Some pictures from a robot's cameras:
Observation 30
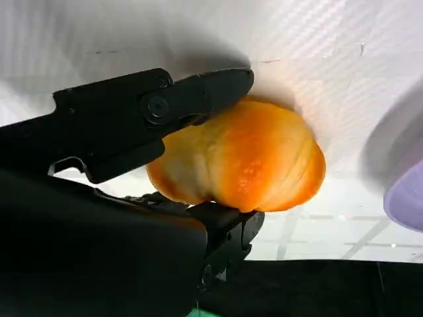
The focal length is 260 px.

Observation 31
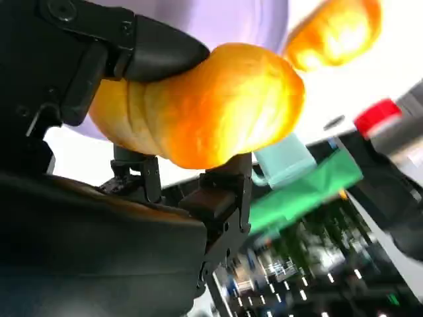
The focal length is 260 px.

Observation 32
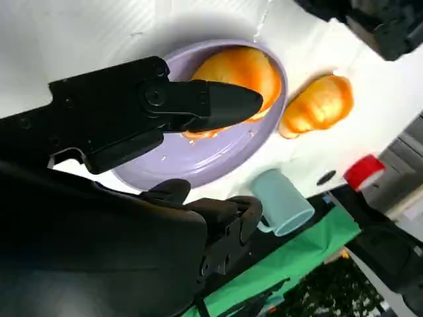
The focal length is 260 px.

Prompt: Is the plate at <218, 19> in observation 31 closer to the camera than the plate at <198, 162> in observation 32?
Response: yes

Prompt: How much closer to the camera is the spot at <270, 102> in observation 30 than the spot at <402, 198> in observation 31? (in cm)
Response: 105.7 cm

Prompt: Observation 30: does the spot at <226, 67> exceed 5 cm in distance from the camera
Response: yes

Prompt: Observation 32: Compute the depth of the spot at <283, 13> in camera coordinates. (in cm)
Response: 23.1 cm

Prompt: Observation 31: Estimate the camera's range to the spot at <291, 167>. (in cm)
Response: 36.9 cm

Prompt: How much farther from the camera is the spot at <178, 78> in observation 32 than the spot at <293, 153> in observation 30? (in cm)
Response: 10.9 cm

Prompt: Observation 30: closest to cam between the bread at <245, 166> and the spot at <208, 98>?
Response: the spot at <208, 98>

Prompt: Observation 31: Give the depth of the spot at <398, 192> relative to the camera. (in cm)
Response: 119.9 cm

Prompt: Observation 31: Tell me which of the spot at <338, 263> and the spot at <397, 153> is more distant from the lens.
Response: the spot at <338, 263>

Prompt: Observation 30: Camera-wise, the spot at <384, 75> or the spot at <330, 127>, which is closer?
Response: the spot at <384, 75>

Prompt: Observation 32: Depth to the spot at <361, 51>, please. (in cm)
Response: 32.6 cm

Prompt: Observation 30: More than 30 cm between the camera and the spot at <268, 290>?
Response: yes

